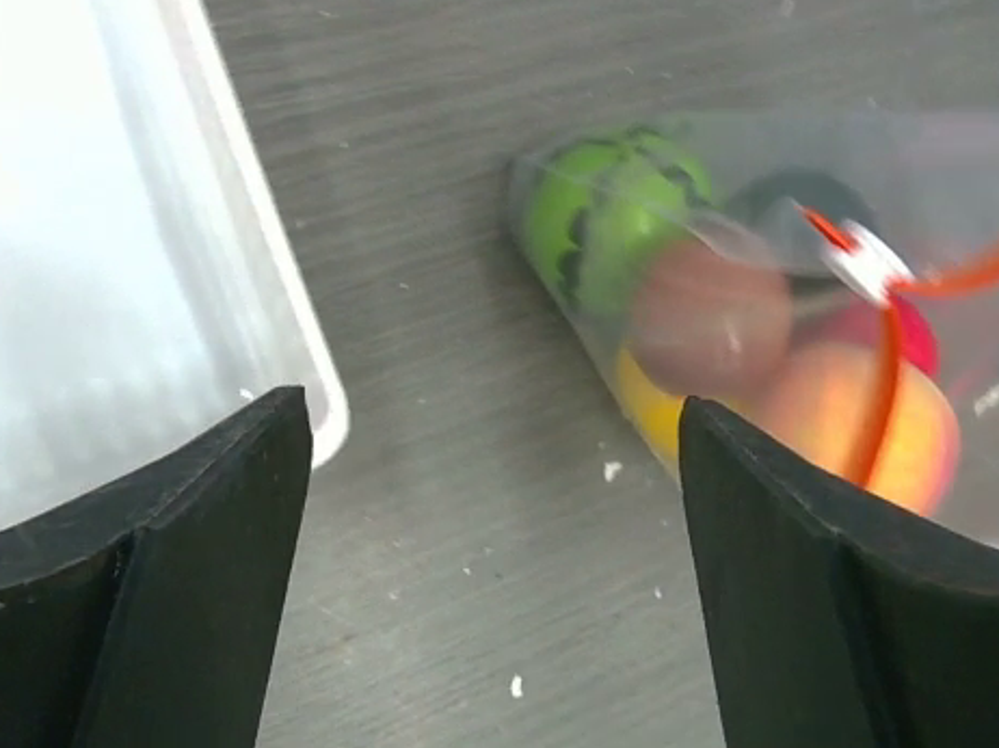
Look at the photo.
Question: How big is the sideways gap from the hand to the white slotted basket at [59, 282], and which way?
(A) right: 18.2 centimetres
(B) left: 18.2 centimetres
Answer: B

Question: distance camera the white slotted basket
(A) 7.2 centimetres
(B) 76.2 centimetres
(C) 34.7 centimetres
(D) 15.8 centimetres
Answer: C

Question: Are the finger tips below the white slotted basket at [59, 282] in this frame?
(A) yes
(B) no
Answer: A

